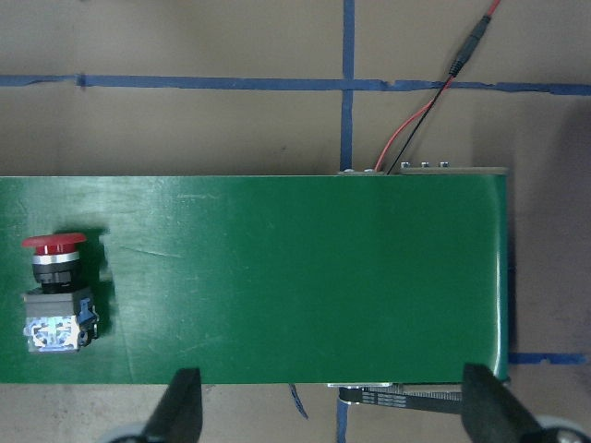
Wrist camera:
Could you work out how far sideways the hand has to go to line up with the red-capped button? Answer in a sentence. Seen from the wrist camera, the red-capped button is offset from the fingertips by 0.178 meters left.
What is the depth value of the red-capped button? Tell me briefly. The scene depth at the red-capped button is 0.296 meters.
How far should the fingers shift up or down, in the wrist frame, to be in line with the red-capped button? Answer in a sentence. To line the gripper up with the red-capped button in its own frame, it must move 0.027 meters up.
